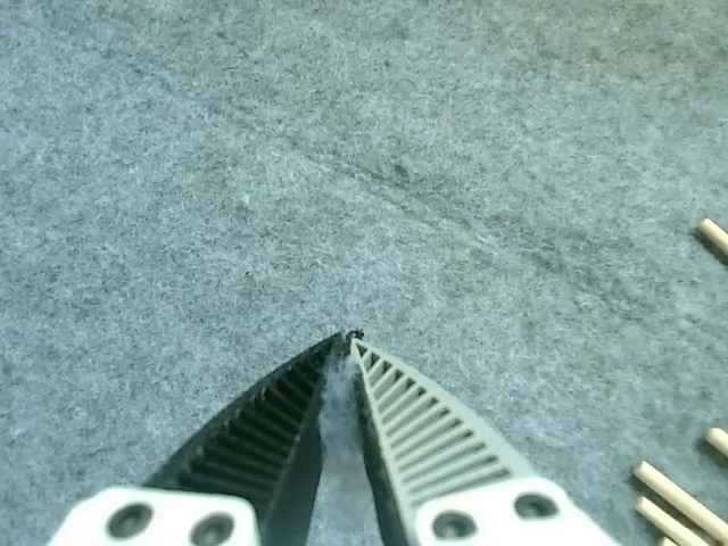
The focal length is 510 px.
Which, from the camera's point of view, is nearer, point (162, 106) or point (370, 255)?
point (370, 255)

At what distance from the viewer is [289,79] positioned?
21.1cm

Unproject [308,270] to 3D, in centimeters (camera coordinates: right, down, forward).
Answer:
(-2.0, -0.1, 18.6)

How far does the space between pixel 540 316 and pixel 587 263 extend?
0.085 ft

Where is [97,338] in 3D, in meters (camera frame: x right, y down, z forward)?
(-0.094, 0.023, 0.183)

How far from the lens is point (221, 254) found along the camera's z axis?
0.190 m

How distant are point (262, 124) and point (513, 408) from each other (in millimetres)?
142

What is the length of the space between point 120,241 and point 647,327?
191 millimetres

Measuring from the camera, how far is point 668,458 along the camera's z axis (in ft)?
0.530

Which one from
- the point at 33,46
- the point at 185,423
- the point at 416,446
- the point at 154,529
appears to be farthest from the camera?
the point at 33,46

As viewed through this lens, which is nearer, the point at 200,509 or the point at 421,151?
the point at 200,509

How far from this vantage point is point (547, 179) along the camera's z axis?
191 mm

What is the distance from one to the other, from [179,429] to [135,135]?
0.117 m

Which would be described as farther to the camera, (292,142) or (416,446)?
(292,142)

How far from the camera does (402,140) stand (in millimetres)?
199

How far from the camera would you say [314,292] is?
7.23 inches

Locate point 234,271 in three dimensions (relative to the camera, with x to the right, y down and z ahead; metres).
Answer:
(-0.047, -0.001, 0.188)

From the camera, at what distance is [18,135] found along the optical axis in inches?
8.29

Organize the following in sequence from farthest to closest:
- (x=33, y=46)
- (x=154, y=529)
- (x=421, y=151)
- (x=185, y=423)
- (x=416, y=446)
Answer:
(x=33, y=46) → (x=421, y=151) → (x=185, y=423) → (x=416, y=446) → (x=154, y=529)

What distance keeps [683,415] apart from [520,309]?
0.060m

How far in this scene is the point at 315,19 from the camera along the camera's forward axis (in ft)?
0.718

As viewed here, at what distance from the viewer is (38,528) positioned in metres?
0.166

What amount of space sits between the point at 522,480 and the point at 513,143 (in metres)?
0.145
